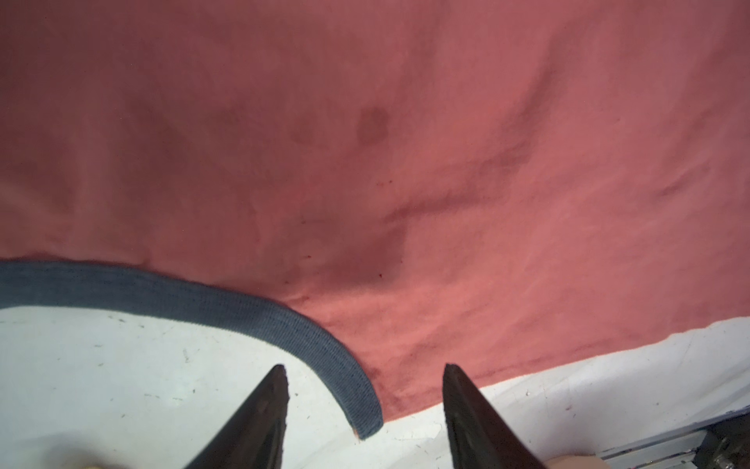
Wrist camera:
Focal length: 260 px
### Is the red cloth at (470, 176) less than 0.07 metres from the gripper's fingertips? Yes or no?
No.

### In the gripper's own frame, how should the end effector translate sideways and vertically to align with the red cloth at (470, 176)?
Right by 0.043 metres; up by 0.056 metres.

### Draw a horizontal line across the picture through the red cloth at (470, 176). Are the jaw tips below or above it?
Below.

